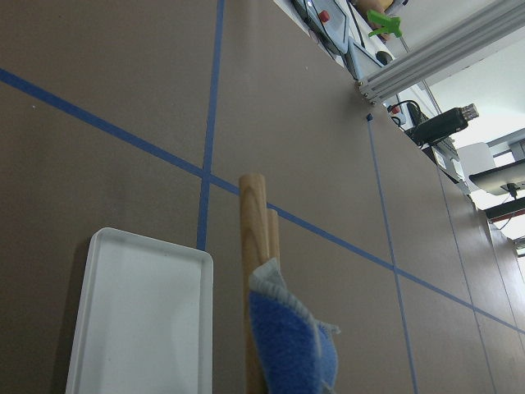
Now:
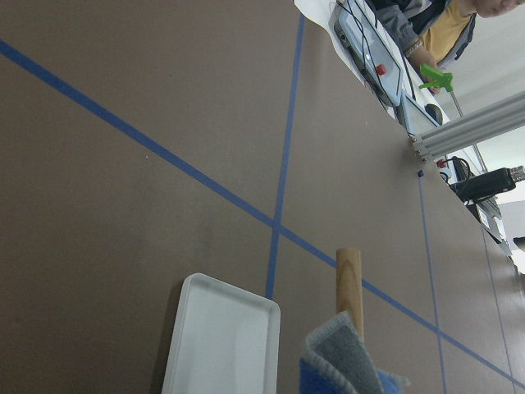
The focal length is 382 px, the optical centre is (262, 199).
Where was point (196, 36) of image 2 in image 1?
out of view
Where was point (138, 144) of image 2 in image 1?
[21, 92]
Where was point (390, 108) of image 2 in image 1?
[338, 57]
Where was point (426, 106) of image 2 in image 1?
[377, 53]
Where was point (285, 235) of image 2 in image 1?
[216, 185]
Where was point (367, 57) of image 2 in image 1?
[309, 3]
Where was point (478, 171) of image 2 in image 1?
[433, 115]
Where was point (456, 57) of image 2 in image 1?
[404, 2]
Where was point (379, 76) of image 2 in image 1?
[323, 24]
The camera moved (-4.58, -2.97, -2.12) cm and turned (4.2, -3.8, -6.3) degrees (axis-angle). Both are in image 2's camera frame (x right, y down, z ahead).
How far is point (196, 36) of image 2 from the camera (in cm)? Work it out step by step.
Match in image 1: out of view, so can't triangulate
Depth ≈ 41.2 cm
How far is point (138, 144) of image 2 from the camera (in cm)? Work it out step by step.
Match in image 1: (21, 92)
Lens distortion: small
Corrected for the turn = (21, 92) rotated by (-4.2, 3.8, 6.3) degrees = (70, 102)
Shift in x = 70 − 138 = -68 px
Pixels from centre = 70 − 262 = -192 px
Depth = (focal length × move right − pixels from centre × move ahead) ÷ shift = (382 × (-4.58) − (-192) × (-2.12)) ÷ (-68) = (-1749.56 − 407.04) ÷ (-68) = -2156.6 ÷ (-68) = 31.7 cm
